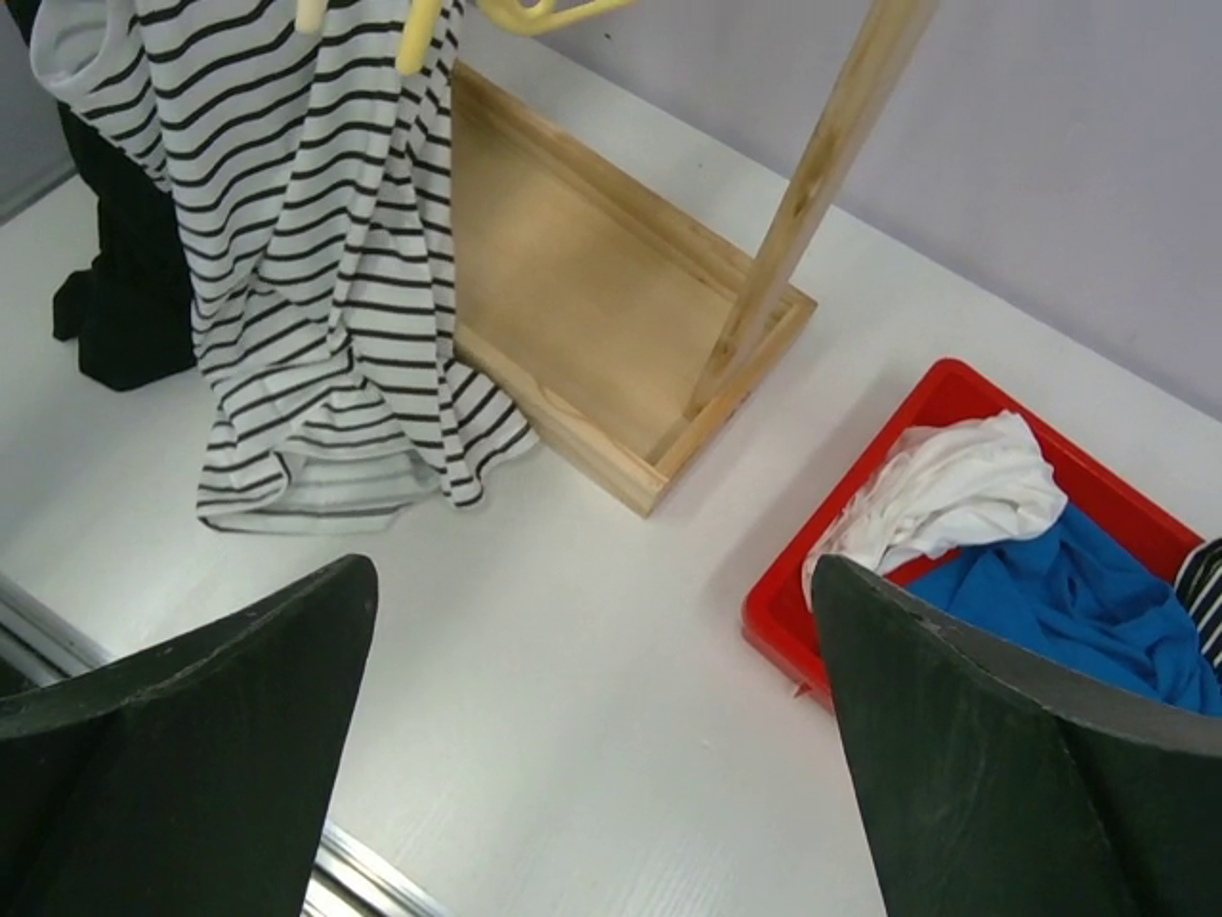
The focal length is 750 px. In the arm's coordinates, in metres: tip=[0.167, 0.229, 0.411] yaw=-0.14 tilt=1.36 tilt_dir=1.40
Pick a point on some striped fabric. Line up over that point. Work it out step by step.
Striped fabric: at (298, 153)
Spot straight below the gripper: (521, 772)
Gap right in the image ≈ -0.166 m
Gap up in the image ≈ 0.342 m
Image right, in the arm's axes = (cos(yaw), sin(yaw)) = (cos(-0.14), sin(-0.14)) = (0.990, -0.140)
Image up, in the arm's axes = (-sin(yaw), cos(yaw)) = (0.140, 0.990)
Move = gap right · image right + gap up · image up = -0.166 · (0.990, -0.140) + 0.342 · (0.140, 0.990) = (-0.116, 0.362) m
Target = tip + move = (0.167, 0.229) + (-0.116, 0.362) = (0.051, 0.591) m
Distance to move = √((-0.116)² + 0.362²) = 0.380 m
Lined up before the move (within 0.02 m)? 0.380 ≥ 0.02, so no
